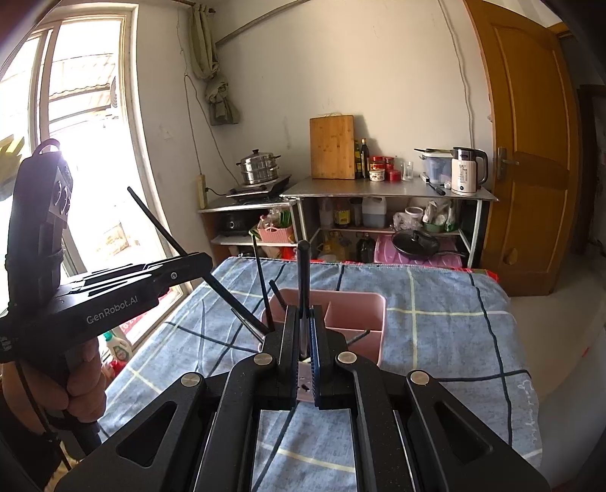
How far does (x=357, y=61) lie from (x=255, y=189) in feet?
3.720

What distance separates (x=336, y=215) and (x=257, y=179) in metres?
0.586

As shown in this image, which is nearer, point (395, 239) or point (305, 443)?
point (305, 443)

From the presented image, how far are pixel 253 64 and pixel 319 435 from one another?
205.8cm

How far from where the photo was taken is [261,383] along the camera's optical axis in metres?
0.071

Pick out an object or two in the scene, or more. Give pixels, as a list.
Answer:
- dark upright handle (303, 272)
- black stick (158, 224)

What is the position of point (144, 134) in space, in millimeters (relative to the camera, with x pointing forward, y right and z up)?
(1025, -944, 718)

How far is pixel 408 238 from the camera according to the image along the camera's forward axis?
128.1 cm

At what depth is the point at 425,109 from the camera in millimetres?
1141

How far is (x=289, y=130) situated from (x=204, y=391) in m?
1.759

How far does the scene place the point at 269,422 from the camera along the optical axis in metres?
0.271

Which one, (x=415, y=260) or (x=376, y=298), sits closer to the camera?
(x=376, y=298)

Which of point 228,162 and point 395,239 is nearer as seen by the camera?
point 395,239

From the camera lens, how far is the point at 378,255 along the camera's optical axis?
1377 millimetres

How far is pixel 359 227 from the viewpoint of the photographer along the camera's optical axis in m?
1.569

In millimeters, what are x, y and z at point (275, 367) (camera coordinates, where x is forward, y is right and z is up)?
(78, -10, -41)

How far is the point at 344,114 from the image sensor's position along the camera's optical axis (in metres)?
1.363

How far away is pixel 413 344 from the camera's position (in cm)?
34.9
